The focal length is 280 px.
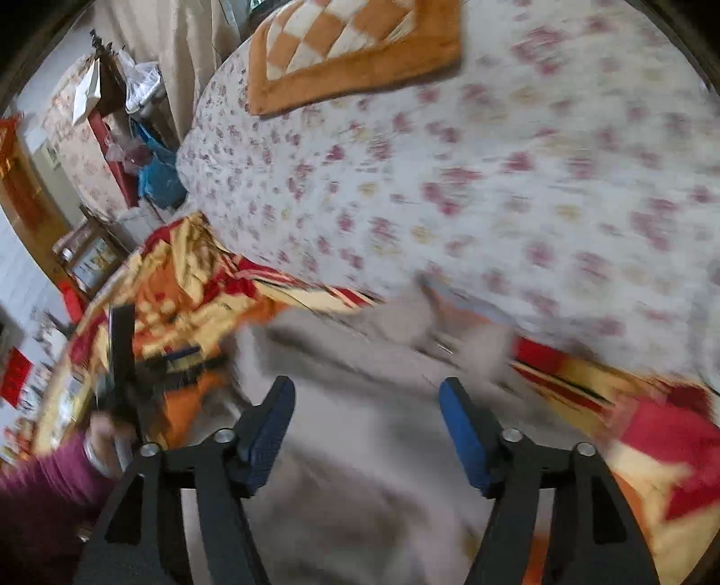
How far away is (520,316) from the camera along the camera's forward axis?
26.9 cm

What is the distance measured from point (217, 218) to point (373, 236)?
0.46 metres

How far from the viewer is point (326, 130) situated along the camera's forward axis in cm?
34.6

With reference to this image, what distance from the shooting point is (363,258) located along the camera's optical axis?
37.0 centimetres

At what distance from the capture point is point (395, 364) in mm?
290

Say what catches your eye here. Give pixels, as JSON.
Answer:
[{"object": "orange checkered cushion", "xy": [355, 46]}]

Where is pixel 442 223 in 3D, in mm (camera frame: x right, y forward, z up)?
(87, 293, 95)

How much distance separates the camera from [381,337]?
311 mm

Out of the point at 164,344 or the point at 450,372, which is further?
the point at 164,344

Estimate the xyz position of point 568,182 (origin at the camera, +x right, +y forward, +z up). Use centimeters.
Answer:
(21.1, 20.7, 13.1)

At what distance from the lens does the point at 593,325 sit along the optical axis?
221mm

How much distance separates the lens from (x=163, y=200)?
0.85 metres

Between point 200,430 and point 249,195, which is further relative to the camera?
point 249,195

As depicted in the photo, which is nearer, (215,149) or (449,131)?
(449,131)

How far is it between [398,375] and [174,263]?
0.59 m

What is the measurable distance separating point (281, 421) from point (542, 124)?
0.35m

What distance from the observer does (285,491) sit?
208mm

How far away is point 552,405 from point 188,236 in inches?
30.48
